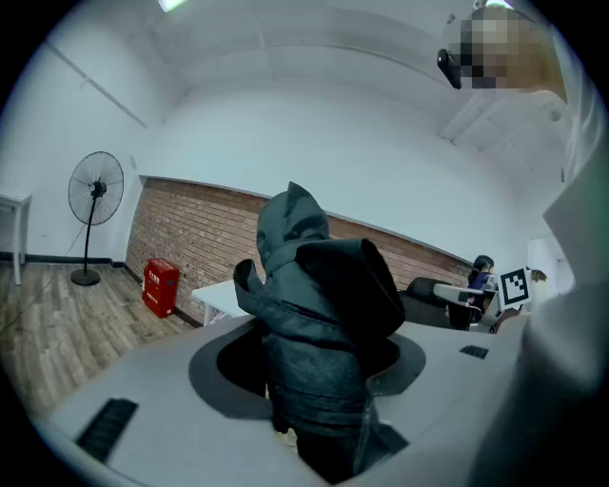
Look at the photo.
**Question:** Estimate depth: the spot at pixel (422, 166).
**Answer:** 1003 millimetres

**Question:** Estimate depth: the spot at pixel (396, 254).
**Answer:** 1104 millimetres

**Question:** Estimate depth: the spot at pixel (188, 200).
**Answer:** 1227 millimetres

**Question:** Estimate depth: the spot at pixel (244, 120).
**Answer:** 1139 millimetres

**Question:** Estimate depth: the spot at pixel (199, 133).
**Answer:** 1157 millimetres

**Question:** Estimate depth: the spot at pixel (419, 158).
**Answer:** 1009 millimetres

